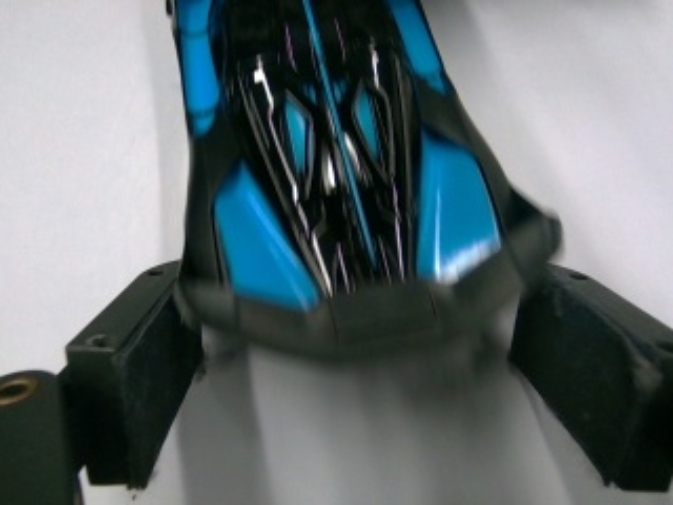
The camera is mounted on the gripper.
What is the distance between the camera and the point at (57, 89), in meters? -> 0.136 m.
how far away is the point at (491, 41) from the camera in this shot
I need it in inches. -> 5.8 in.
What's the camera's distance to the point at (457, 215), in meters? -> 0.077 m.
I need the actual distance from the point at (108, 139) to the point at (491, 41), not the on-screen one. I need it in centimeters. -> 12.2 cm.
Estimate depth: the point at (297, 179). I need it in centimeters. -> 8.0 cm.
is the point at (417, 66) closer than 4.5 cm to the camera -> Nope.
